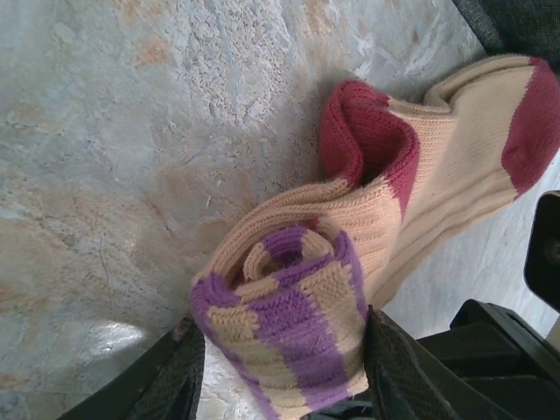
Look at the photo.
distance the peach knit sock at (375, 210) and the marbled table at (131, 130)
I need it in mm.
Roughly 64 millimeters.

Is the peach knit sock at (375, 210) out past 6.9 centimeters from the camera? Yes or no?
Yes

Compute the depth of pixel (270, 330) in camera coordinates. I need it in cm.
7.1 centimeters from the camera.

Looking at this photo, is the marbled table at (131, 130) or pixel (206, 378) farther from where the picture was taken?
Pixel (206, 378), it's more distant.

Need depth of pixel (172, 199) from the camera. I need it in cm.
About 8.4 centimeters from the camera.

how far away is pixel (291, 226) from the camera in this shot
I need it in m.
The camera is 0.086 meters from pixel (291, 226).

